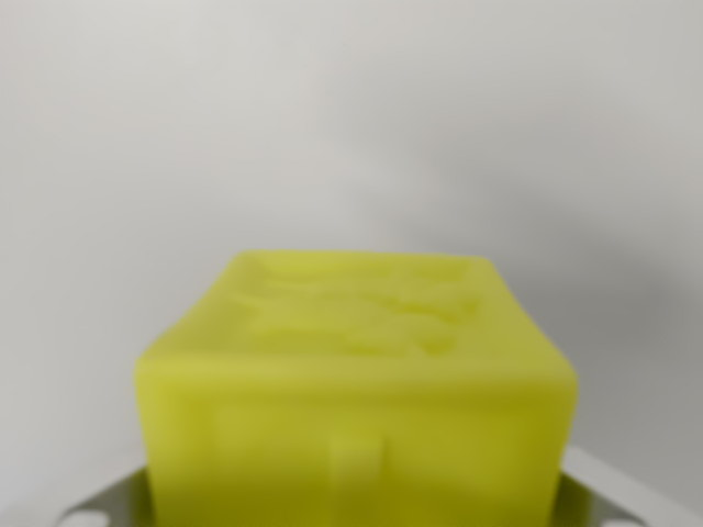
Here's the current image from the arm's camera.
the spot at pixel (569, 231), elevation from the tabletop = 0.0 cm
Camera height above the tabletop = 24.9 cm
